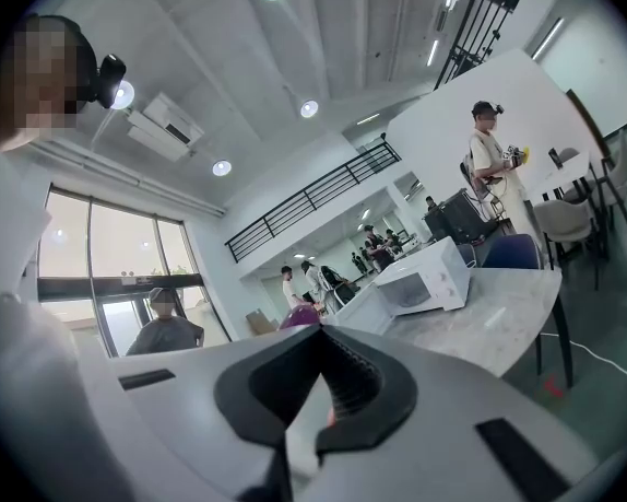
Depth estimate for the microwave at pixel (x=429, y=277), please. around 2.0 ft
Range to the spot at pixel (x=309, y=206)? around 15.3 ft
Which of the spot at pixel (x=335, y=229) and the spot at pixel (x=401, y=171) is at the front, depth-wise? the spot at pixel (x=401, y=171)
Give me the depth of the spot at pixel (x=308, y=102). around 10.9 ft
